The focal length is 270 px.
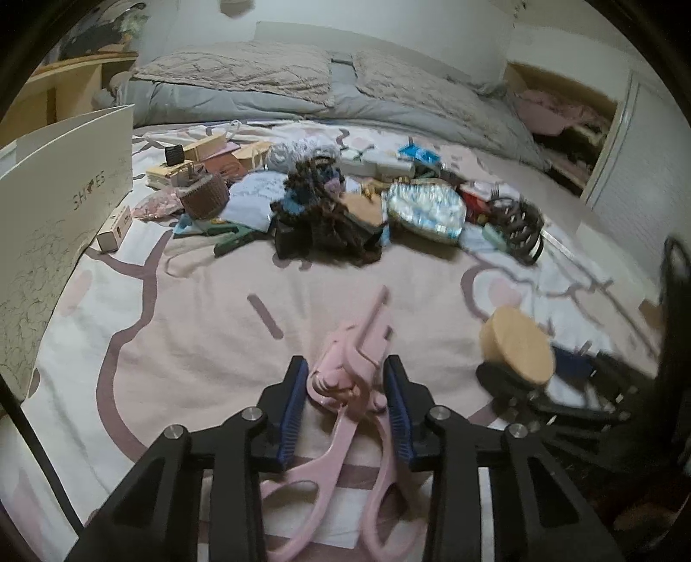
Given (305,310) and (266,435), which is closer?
(266,435)

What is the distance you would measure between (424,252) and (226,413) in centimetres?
19.8

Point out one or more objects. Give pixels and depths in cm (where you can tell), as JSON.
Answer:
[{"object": "pink eyelash curler", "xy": [350, 372], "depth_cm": 8.8}, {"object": "small woven basket", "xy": [203, 197], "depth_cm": 18.1}, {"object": "white shoe box", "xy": [56, 225]}]

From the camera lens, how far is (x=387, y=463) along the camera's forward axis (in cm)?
9.2

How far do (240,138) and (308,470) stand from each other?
484 mm

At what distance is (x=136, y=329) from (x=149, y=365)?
2.9cm

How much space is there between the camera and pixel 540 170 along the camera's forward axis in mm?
959

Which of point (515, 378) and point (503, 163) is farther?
point (503, 163)

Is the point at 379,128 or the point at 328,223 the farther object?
the point at 379,128

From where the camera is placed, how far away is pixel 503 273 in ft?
0.760

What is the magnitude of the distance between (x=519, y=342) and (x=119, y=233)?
1.060 ft

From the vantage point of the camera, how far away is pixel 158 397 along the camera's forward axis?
99mm

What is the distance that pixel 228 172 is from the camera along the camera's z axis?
265mm

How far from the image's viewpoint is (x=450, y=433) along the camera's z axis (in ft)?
0.206

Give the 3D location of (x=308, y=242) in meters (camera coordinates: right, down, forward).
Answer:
(-0.026, -0.040, 0.193)

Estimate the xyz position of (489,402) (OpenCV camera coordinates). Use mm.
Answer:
(85, 62, 129)

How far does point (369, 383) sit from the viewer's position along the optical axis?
0.088 metres

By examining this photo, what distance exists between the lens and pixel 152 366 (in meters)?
0.110
